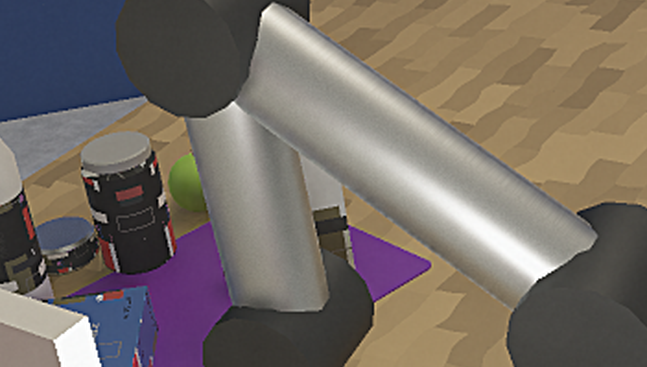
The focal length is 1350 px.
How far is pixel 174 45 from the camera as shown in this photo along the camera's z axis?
0.929 m

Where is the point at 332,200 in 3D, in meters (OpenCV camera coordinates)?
(0.008, 0.016, 1.296)

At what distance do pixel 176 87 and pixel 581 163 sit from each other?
2.545 ft

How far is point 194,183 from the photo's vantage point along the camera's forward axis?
1.598 m

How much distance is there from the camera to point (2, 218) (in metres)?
1.396

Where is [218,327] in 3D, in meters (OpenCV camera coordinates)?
(-0.082, 0.112, 1.046)

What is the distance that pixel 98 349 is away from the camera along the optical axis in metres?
1.294

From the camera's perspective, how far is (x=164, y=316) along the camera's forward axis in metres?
1.436

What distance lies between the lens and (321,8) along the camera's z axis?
86.62 inches

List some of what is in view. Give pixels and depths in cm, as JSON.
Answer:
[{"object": "can", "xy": [67, 244], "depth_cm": 154.3}, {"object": "jar", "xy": [128, 201], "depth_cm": 147.4}]

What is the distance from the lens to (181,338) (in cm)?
139.4

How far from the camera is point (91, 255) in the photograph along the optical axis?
1.561m
